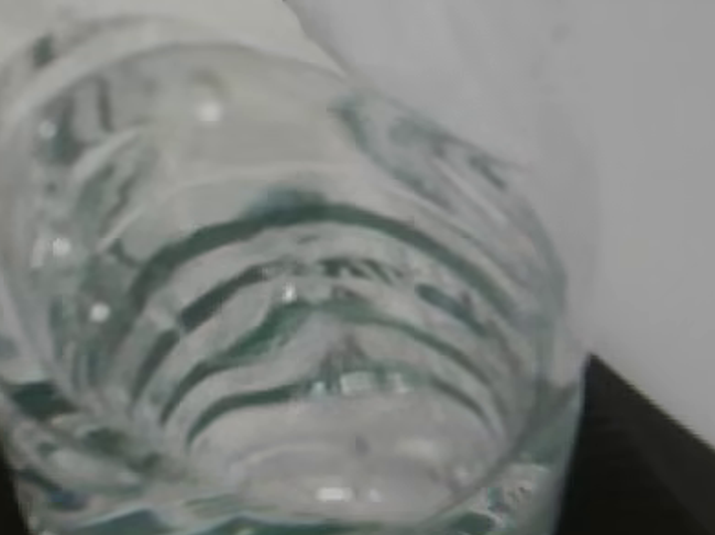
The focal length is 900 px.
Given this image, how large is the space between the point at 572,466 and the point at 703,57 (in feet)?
0.885

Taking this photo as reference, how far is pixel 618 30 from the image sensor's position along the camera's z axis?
0.348m

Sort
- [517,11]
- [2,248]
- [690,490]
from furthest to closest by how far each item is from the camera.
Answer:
[517,11] > [2,248] > [690,490]

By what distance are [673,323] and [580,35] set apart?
0.118 meters

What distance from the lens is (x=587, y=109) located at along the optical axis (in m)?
0.363

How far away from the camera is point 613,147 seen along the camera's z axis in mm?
361

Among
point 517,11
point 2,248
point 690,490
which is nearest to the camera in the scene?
point 690,490

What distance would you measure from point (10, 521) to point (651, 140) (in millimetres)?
305

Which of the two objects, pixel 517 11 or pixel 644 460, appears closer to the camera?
pixel 644 460

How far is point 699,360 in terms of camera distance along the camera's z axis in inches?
14.10

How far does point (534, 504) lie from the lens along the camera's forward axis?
0.367 ft

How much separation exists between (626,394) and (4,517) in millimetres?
65

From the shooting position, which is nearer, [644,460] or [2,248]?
[644,460]

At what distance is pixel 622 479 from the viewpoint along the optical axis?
8.5 cm

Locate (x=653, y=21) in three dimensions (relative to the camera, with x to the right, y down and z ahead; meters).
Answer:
(0.110, -0.092, 0.338)

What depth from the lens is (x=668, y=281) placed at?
0.359 metres

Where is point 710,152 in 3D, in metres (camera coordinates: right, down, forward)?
(0.128, -0.042, 0.335)

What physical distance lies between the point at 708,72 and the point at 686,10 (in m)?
0.024

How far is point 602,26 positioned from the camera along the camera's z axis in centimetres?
35.2

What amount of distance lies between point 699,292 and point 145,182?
210 millimetres

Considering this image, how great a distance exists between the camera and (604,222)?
371mm

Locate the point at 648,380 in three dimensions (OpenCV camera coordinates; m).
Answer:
(0.115, 0.044, 0.375)
